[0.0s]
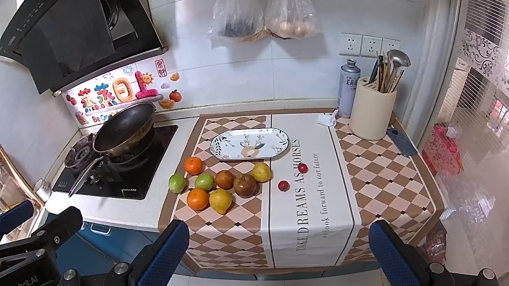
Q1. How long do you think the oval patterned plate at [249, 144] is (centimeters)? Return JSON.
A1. {"result_cm": 28.5}

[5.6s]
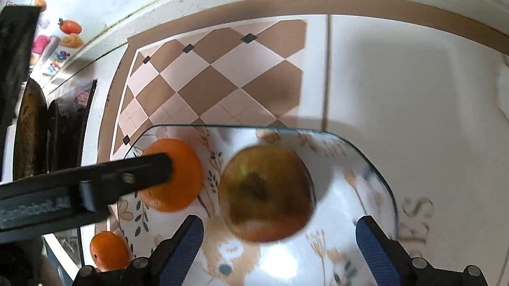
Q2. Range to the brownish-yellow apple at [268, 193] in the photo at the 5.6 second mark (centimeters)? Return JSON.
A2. {"result_cm": 11.7}

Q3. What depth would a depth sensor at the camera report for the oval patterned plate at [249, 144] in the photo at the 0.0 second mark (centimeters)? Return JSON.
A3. {"result_cm": 77.4}

